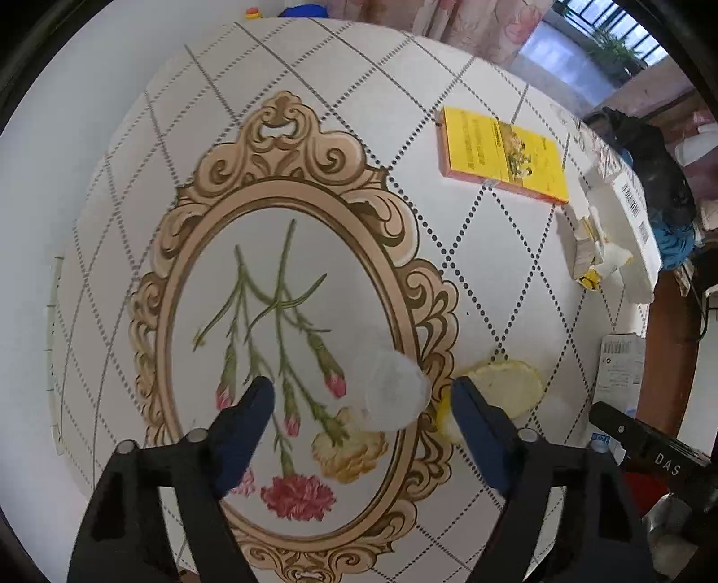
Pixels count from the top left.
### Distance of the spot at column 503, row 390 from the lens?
15.5 centimeters

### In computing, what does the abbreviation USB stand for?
Universal Serial Bus

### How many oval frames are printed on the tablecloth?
One

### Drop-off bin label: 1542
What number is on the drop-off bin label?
1542

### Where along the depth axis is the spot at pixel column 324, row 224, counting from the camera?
14.9 centimeters

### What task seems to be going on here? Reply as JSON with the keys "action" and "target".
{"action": "reaching to grasp", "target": "white round object on the table"}

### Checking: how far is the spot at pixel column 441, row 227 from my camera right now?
15.4 centimeters

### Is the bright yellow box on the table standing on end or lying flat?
Lying flat

